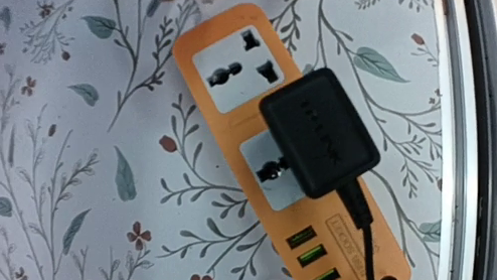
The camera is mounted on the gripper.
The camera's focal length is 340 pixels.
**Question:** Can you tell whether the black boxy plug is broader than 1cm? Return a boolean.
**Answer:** true

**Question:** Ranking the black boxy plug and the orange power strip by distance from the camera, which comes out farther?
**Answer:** orange power strip

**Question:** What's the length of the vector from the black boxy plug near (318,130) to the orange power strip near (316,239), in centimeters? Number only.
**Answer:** 6.2

